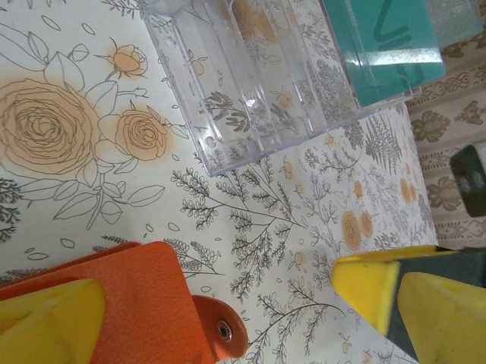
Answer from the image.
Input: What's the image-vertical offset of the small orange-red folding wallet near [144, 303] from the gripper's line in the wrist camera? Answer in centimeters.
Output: 1.4 cm down
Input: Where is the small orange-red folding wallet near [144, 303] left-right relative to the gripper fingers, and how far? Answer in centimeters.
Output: 3.8 cm left
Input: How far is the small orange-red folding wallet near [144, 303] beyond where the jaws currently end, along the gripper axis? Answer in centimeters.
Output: 0.7 cm
